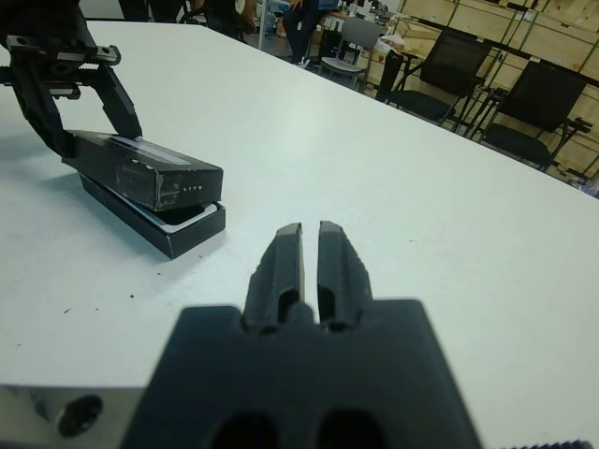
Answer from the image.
Which of the point at (112, 170) and the point at (271, 159) is at the front, depth-wise? point at (112, 170)
the depth at the point at (162, 93) in mm? Digits only. 402
Tell me the distance from the camera to the point at (460, 44). (Unit: mm) Digits only. 2074
Camera-to-point at (525, 113) range in mm? Digits only. 1915
How distant is the point at (357, 220) from the point at (112, 170) in mm? Digits only. 204
Which is nearer in depth, the point at (357, 220) or the point at (230, 136)? point at (357, 220)
What's the straight distance from the point at (525, 113) over to the point at (162, 93) in mm? Digits only. 2391
